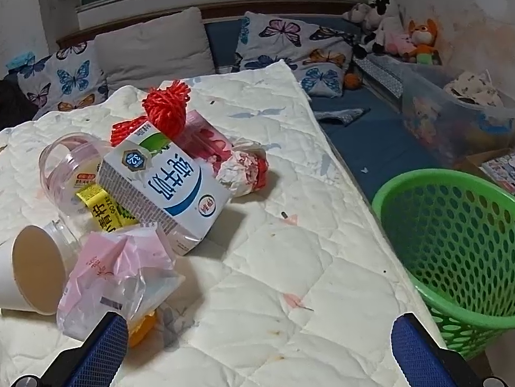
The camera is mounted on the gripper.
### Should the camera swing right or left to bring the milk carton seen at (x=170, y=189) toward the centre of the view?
left

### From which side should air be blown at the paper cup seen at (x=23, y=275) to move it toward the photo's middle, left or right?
left

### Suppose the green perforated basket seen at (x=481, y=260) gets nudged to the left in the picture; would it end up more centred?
yes

